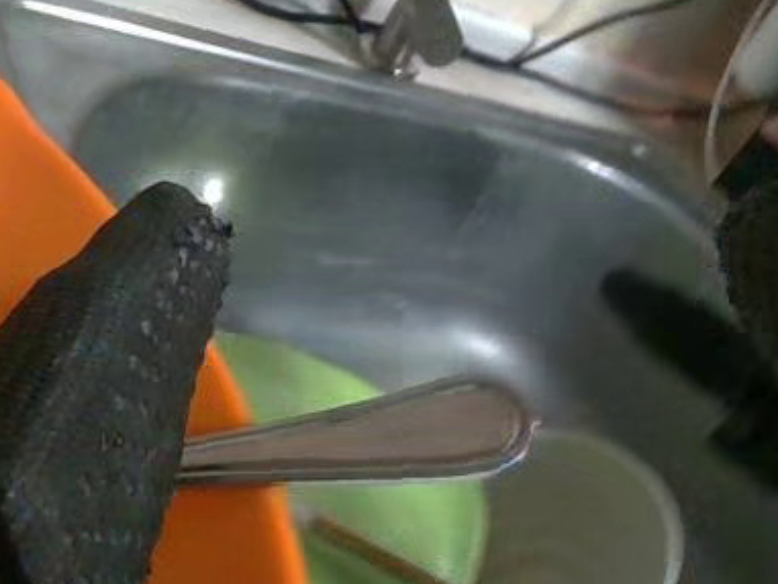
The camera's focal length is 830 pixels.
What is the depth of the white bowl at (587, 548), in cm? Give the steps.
Actual size ≈ 10.1 cm
Edge pixels: (491, 538), (682, 558)
Size in the image = sqrt((682 - 491)^2 + (558 - 538)^2) = 192 px
Depth = focal length * actual size / size in the image = 830 * 10.1 / 192 = 43.7 cm
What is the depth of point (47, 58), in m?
0.343
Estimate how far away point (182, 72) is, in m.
0.393
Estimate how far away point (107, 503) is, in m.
0.068
